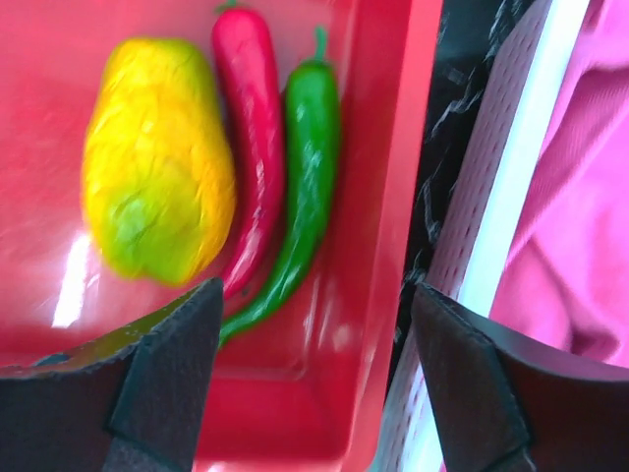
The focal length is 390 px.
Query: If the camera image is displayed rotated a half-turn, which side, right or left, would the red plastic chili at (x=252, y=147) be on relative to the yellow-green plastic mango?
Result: Left.
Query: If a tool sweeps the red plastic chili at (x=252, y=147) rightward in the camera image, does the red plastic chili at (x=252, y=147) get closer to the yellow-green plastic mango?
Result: No.
